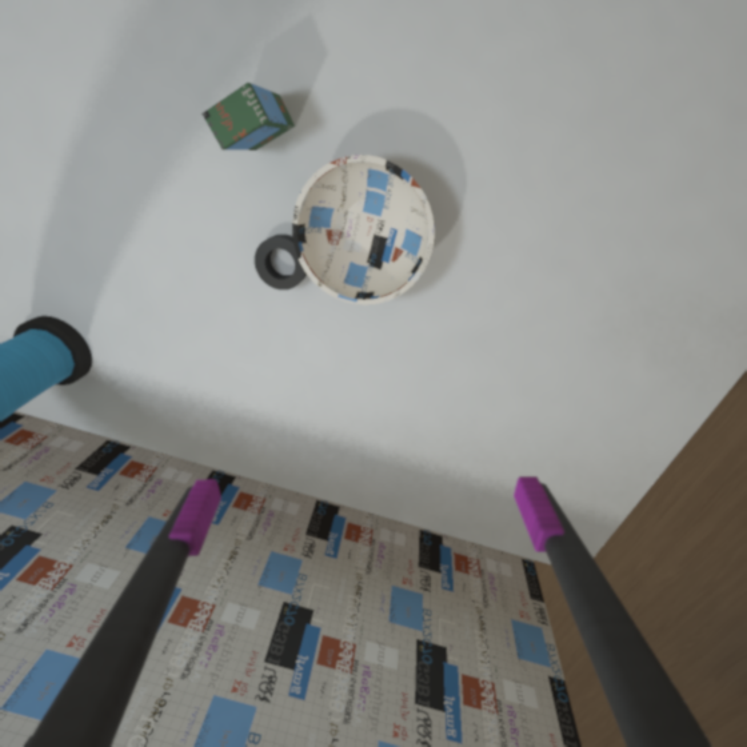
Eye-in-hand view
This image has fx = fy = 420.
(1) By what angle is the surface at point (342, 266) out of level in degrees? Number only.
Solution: 50
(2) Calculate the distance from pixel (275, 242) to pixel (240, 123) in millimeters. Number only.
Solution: 116
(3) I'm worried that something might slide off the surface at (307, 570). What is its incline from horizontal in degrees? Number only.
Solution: 90
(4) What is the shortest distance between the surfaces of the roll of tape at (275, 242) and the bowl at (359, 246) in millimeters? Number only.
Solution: 18
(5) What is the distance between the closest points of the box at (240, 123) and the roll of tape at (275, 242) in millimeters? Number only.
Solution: 79
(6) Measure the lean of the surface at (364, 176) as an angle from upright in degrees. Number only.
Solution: 37
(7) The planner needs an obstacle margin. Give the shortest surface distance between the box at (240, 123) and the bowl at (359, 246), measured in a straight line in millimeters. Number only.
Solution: 47
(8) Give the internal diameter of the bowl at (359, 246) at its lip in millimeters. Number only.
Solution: 119
